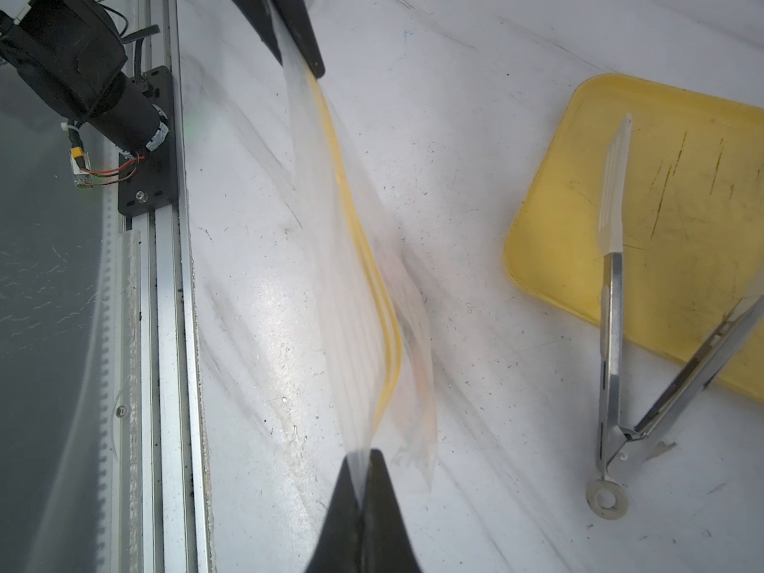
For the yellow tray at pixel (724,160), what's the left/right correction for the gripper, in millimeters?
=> Looks like 304 millimeters to the right.
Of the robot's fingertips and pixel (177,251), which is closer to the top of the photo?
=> Pixel (177,251) is closer to the top edge than the robot's fingertips.
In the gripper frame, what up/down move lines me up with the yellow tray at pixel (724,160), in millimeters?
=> Shift 56 millimeters up.
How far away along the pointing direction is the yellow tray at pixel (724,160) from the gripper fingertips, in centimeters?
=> 22.8 centimeters.
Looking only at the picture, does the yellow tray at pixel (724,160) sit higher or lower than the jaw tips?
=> In the picture, the yellow tray at pixel (724,160) appears higher than the jaw tips.
